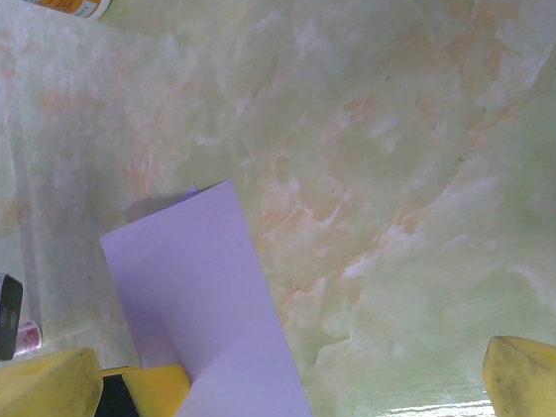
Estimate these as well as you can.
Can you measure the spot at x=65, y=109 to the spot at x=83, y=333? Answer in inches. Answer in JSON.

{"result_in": 7.4}

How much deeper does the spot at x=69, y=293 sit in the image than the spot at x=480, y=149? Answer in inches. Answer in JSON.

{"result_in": 8.1}

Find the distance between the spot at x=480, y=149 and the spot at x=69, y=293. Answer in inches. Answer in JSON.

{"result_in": 13.3}

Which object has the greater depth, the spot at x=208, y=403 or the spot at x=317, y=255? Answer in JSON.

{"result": "spot at x=208, y=403"}

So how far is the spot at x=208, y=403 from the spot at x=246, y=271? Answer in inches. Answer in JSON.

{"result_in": 3.5}

